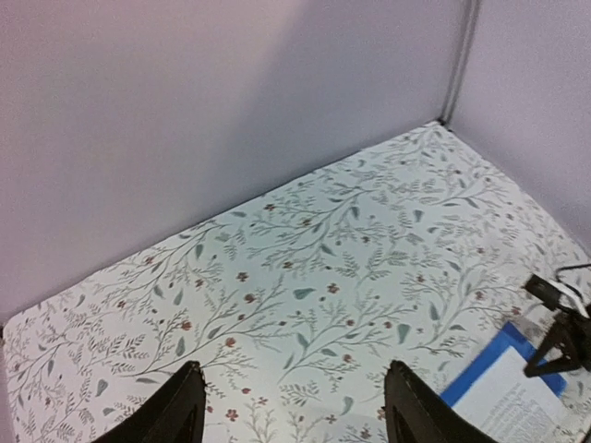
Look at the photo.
Operator: Work out how far left or right the sheet at pixel (397, 253) is from the claw.
Robot: right 6.7 inches
Operator: What's the depth of the sheet at pixel (397, 253) in this frame?
Robot: 19.7 inches
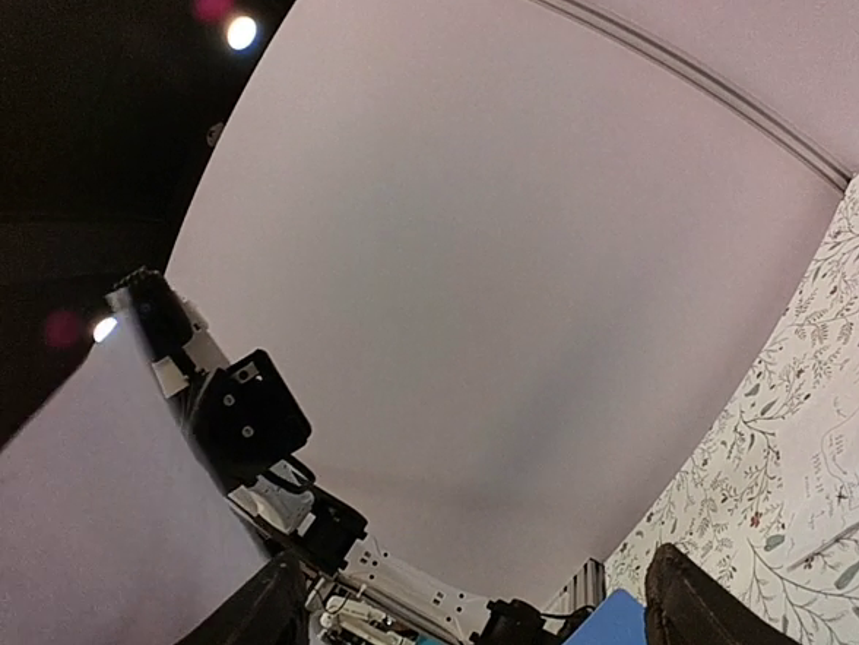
Operator: Work out how far left or right the sheet at pixel (858, 601) is from the claw.
Robot: right 10.8 inches
Operator: What's the depth of the sheet at pixel (858, 601) in this frame?
Robot: 9.4 inches
